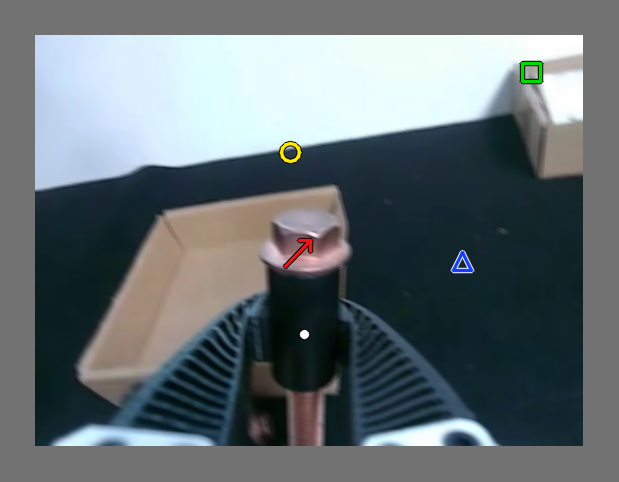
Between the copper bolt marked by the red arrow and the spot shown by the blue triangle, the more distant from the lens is the spot shown by the blue triangle.
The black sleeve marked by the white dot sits twelve centimetres from the camera.
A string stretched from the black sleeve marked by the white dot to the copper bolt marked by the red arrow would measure three centimetres.
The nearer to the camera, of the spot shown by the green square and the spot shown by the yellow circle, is the spot shown by the green square.
